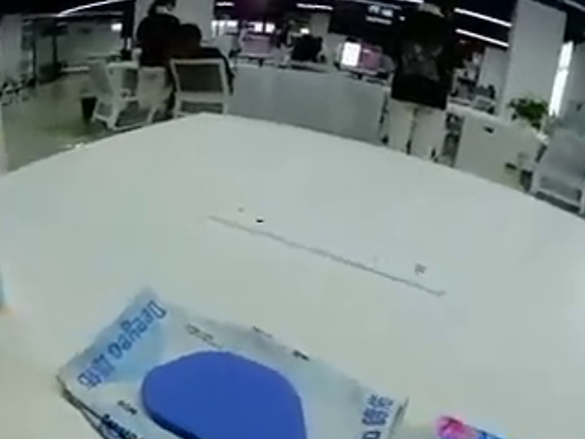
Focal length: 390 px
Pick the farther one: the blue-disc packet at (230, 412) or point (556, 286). Point (556, 286) is farther.
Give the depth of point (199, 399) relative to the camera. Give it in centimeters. About 22 cm.
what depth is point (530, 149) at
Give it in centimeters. Roughly 261 cm from the viewpoint.
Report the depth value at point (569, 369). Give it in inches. 12 in from the camera.
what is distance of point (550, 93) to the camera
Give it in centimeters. Roughly 428 cm.
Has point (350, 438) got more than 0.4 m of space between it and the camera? No
